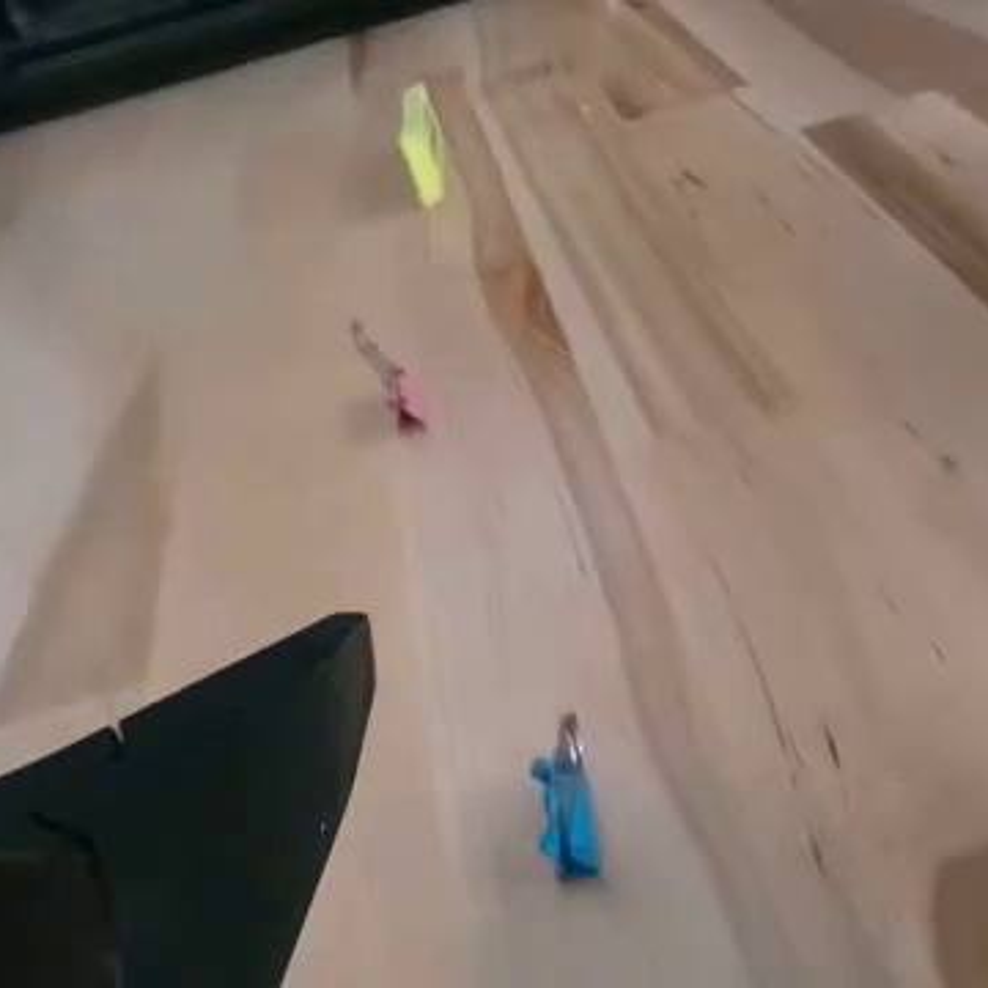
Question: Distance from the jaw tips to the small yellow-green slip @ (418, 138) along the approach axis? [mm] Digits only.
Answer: 193

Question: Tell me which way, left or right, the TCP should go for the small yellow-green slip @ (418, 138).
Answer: left

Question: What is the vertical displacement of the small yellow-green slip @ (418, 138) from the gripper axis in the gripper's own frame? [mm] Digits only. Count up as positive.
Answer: 62

